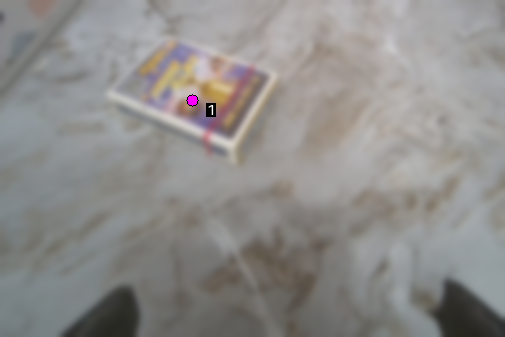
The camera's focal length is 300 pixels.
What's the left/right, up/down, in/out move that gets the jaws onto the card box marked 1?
Relative to the jaws and in their own frame, the card box marked 1 is 0.056m to the left, 0.019m up and 0.106m forward.
